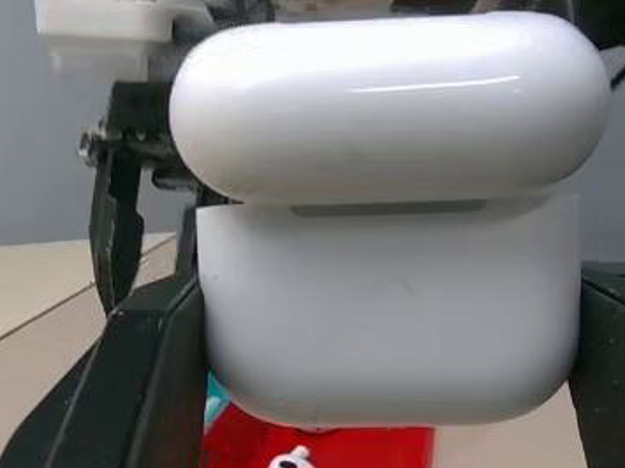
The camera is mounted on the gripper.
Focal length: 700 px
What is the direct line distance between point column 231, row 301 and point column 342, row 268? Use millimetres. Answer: ~15mm
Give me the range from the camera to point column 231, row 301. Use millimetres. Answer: ~88mm
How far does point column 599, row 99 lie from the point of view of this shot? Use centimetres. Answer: ~7.6cm
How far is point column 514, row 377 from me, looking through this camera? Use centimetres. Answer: ~8.3cm
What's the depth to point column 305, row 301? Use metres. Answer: ~0.086m
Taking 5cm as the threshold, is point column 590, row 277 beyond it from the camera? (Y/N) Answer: Y
